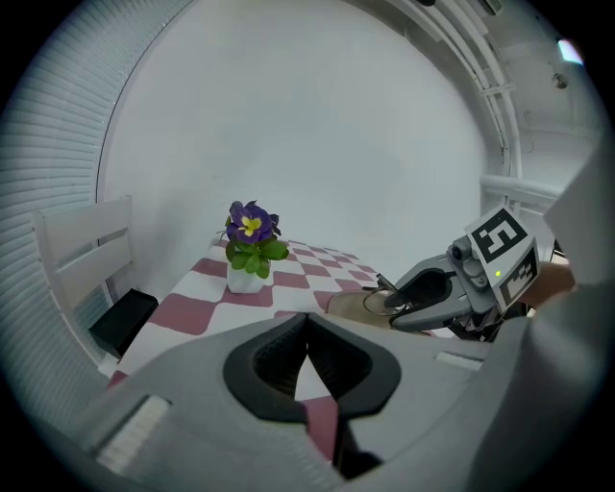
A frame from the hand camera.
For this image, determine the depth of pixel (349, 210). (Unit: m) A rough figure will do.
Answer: Maybe 0.70 m.
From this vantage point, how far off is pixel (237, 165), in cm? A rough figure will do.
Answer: Somewhere near 52 cm.
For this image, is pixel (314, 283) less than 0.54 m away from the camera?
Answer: yes
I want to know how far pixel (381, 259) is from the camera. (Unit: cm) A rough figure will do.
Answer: Estimated at 87 cm.
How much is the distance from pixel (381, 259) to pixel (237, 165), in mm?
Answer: Looks like 932 mm.
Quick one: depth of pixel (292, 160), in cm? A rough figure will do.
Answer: Maybe 56 cm.
